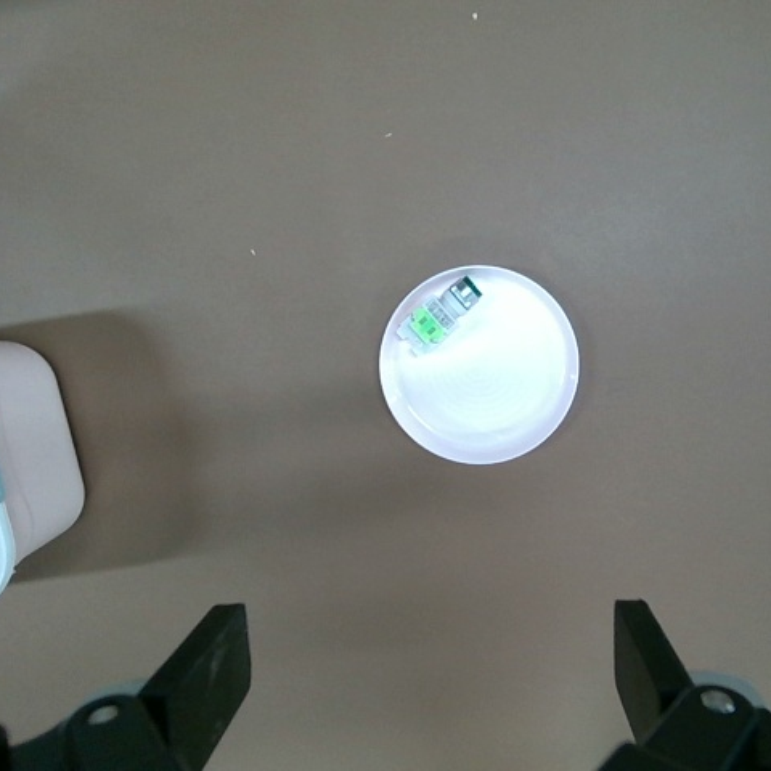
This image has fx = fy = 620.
Input: Estimate the camera's range to the pink dish.
[a] 590 mm
[b] 1282 mm
Output: a
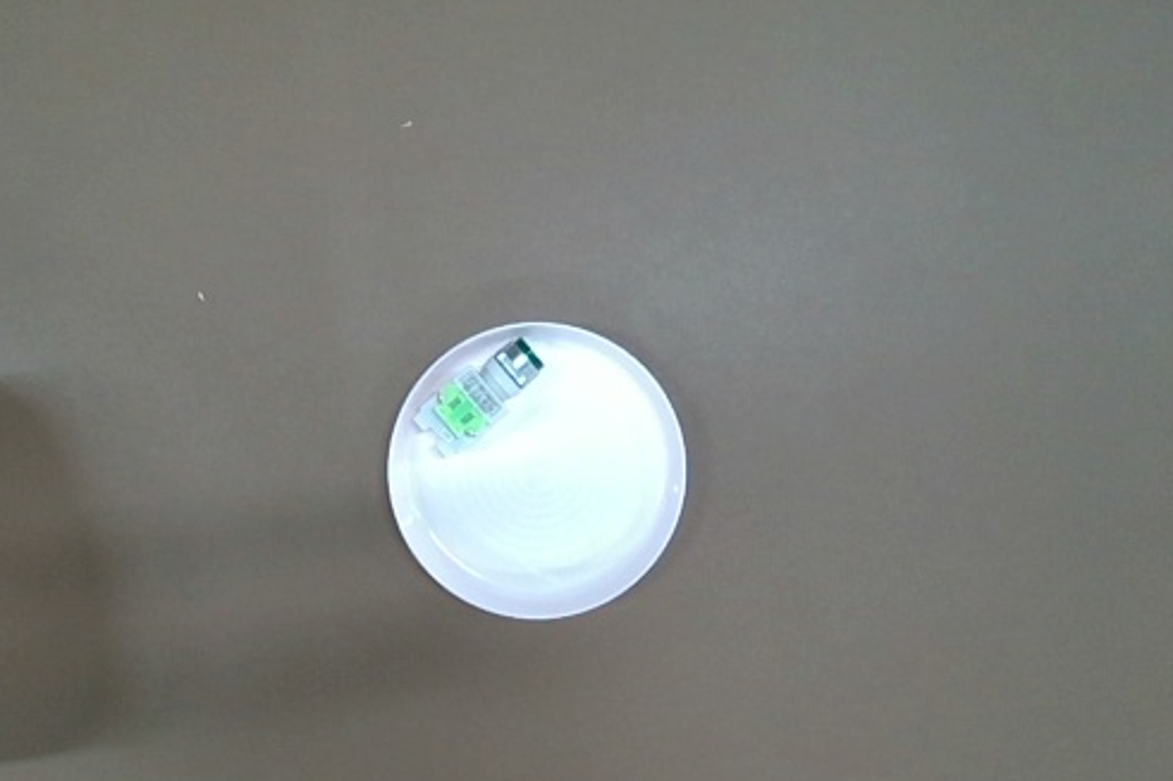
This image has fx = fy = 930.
Input: Estimate the camera's range to the pink dish.
[a] 871 mm
[b] 588 mm
Output: b
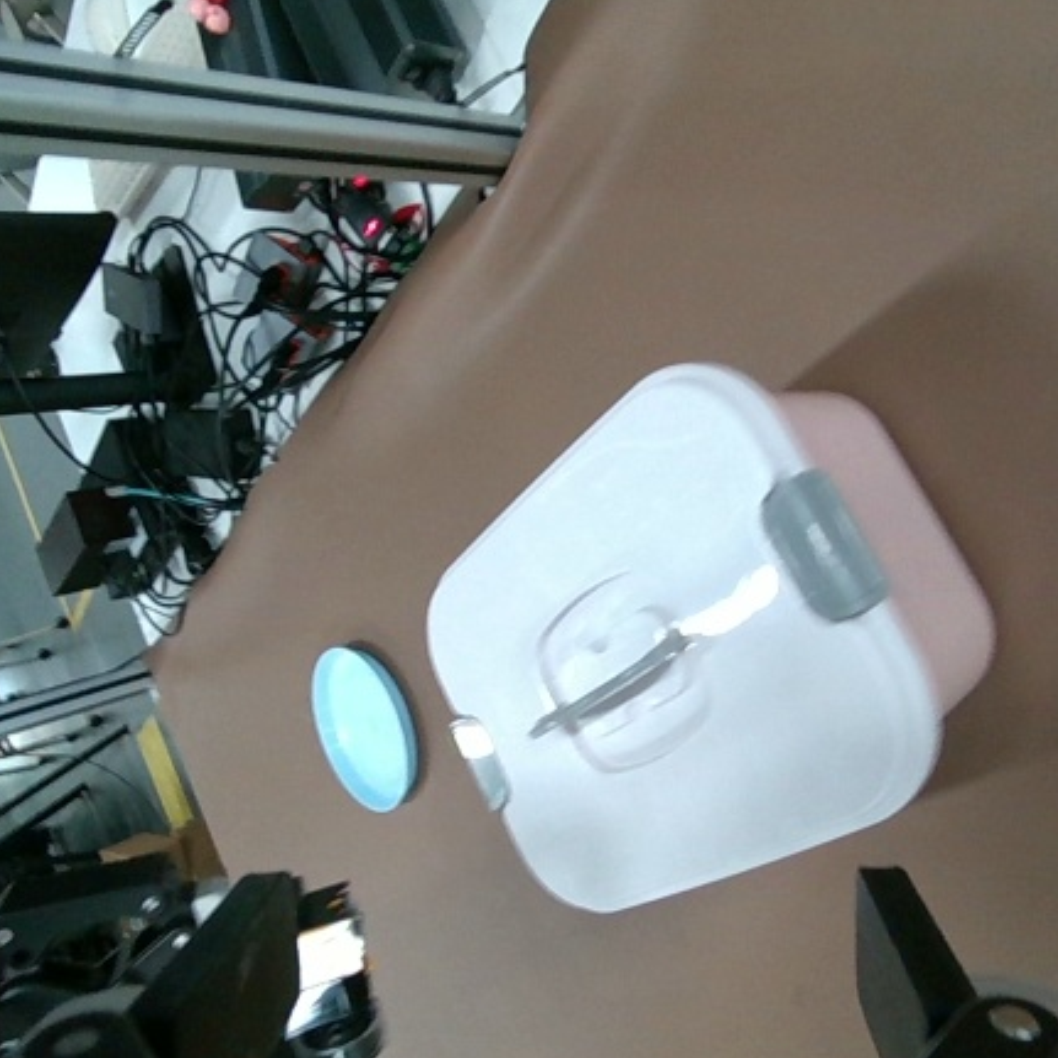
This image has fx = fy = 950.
Input: Estimate the camera's range to the box.
[a] 172 mm
[b] 341 mm
[c] 480 mm
[d] 242 mm
Output: c
